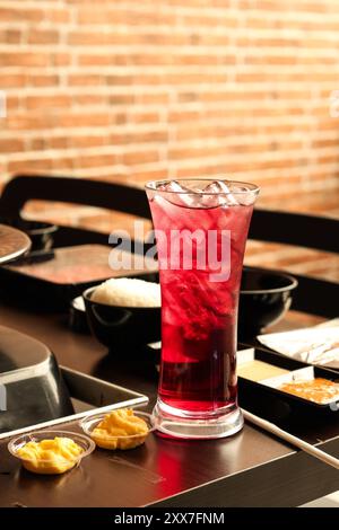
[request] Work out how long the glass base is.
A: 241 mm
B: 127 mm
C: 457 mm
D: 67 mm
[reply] D: 67 mm
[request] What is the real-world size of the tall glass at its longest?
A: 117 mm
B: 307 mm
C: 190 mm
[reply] C: 190 mm
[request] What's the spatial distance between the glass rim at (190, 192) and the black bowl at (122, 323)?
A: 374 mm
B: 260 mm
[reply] B: 260 mm
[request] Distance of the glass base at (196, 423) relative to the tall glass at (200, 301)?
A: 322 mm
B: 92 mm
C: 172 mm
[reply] B: 92 mm
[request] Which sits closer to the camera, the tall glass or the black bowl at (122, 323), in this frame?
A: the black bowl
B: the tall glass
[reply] B: the tall glass
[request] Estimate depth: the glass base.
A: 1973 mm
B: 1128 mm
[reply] B: 1128 mm
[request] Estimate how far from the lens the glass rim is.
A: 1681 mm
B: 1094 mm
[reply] B: 1094 mm
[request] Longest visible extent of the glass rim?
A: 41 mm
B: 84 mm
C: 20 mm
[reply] B: 84 mm
